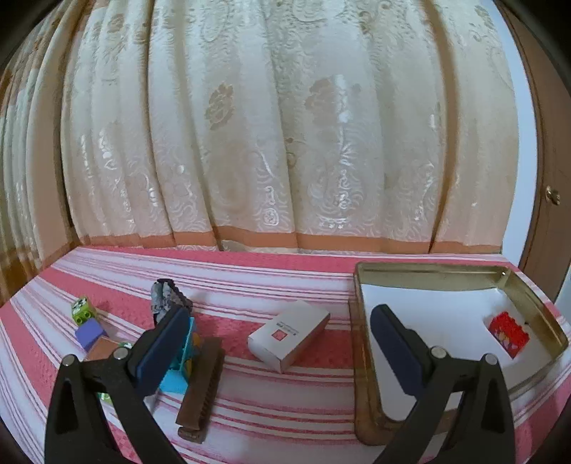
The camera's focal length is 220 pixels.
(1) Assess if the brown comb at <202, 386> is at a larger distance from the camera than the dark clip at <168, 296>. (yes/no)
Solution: no
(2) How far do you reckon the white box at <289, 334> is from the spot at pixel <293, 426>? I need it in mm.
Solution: 86 millimetres
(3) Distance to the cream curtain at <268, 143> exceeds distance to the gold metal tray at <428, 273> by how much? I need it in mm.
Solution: 54 millimetres
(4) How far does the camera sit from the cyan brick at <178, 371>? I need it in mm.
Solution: 128 millimetres
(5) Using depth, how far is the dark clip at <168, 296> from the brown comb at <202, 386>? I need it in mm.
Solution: 92 millimetres
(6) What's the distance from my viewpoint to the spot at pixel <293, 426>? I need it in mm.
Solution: 125 millimetres
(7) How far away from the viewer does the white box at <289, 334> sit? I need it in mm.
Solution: 189 millimetres
